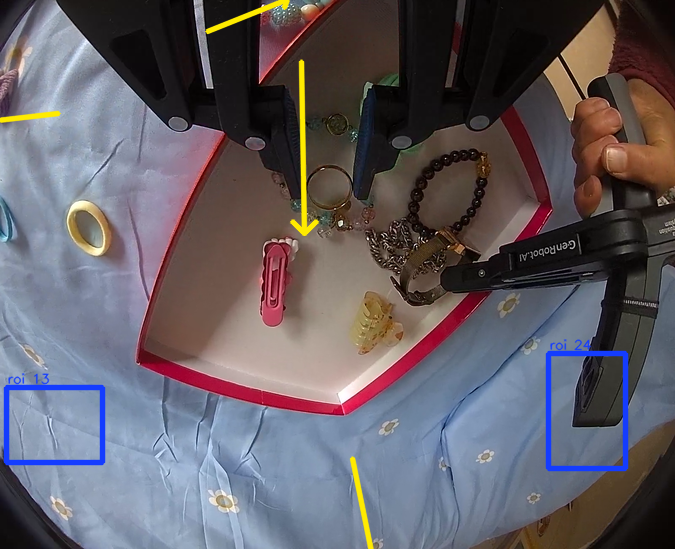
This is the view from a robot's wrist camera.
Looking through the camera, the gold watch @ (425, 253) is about 16.5 centimetres away.
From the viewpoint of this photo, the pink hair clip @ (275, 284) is 15.5 centimetres away.
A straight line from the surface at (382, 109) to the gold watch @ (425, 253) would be 11.7 centimetres long.
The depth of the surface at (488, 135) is 13.8 centimetres.
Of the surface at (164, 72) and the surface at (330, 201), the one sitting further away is the surface at (330, 201).
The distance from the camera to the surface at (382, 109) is 6.6 centimetres.
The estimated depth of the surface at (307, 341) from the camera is 20.3 centimetres.
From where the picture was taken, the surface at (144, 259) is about 13.6 centimetres away.
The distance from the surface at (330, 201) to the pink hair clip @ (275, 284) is 5.9 centimetres.
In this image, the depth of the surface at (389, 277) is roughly 18.4 centimetres.
